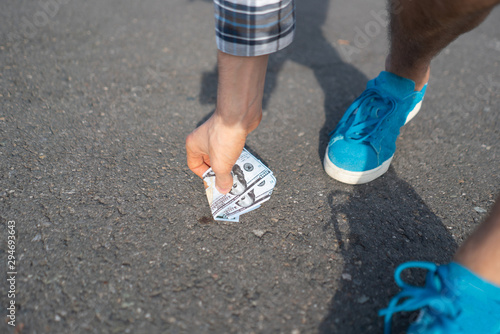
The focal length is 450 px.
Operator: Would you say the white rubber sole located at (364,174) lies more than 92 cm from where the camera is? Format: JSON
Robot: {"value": false}
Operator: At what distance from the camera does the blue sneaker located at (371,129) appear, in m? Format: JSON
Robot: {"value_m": 0.73}
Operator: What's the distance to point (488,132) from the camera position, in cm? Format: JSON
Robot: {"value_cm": 86}
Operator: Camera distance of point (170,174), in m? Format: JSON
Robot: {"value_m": 0.73}
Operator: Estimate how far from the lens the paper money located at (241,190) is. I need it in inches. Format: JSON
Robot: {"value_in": 27}
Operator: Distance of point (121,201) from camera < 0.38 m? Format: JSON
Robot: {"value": false}
